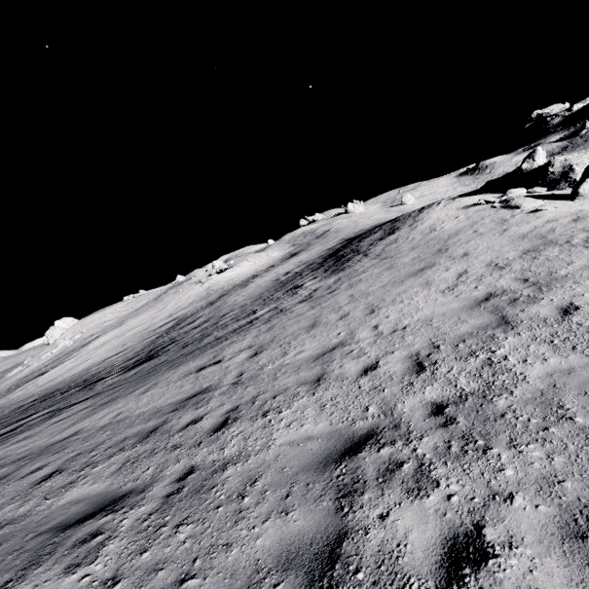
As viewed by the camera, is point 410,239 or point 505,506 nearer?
point 505,506

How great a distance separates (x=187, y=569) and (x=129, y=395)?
915cm

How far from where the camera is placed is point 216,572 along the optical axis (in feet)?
10.1

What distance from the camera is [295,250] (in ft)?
155

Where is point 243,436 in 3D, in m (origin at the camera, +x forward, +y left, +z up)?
(5.67, 0.93, -2.59)

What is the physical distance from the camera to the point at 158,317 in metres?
36.7

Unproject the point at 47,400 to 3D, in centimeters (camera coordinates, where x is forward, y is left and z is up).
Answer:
(1825, 1462, -628)

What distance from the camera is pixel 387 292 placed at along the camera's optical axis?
11.3m

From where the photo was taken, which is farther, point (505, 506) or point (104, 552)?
point (104, 552)

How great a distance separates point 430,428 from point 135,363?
61.3ft

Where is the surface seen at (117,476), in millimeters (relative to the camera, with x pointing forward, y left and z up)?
(5783, 3310, -3402)

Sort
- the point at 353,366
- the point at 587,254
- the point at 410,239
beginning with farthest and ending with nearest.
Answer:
the point at 410,239, the point at 587,254, the point at 353,366

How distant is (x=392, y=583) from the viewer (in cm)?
252

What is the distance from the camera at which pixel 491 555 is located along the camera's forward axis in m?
2.53

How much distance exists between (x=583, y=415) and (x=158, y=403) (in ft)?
31.3

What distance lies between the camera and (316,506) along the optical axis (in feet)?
11.6

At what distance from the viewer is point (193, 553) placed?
3.40 meters

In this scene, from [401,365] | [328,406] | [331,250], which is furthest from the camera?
[331,250]

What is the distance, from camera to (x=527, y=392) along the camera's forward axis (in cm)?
448

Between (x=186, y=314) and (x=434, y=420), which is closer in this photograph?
(x=434, y=420)

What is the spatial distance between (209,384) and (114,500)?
4.44m

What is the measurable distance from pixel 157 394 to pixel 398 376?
7.82 m

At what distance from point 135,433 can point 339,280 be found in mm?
11370
